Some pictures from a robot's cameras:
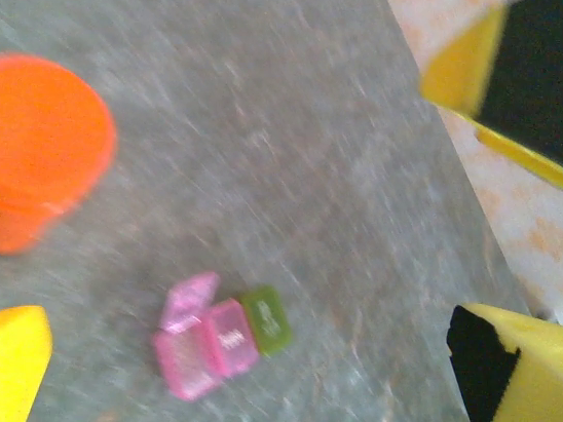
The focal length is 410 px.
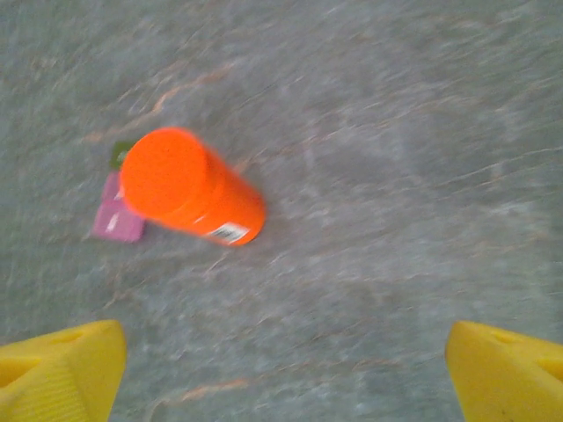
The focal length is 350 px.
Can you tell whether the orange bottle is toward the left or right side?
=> Left.
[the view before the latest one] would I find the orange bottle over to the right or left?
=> Left.
